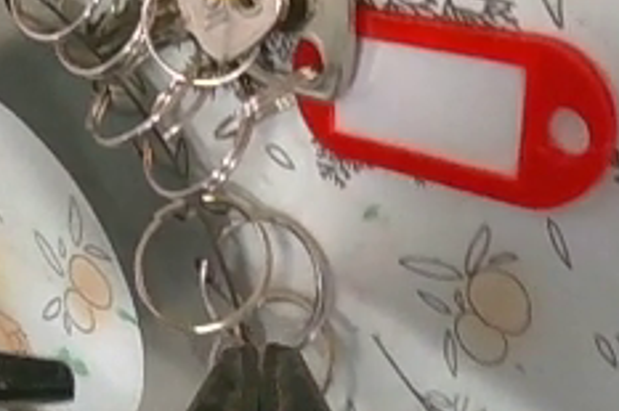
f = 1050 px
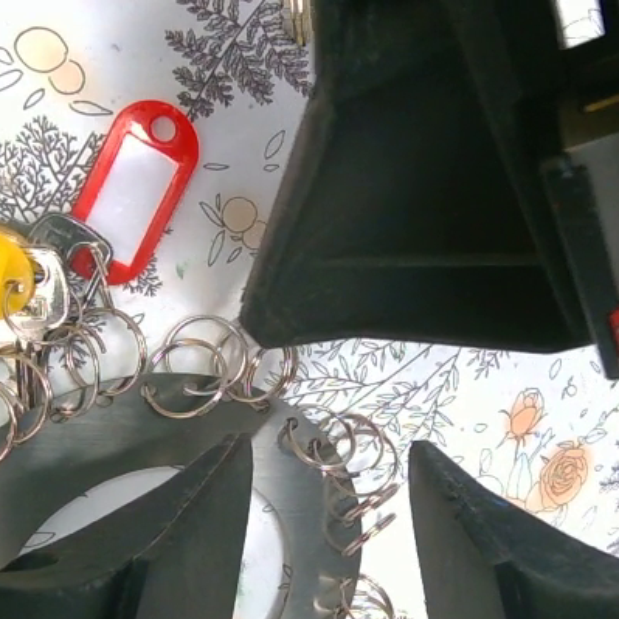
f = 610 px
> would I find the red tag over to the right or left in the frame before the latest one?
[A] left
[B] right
B
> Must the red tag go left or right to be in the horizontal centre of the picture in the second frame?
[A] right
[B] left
A
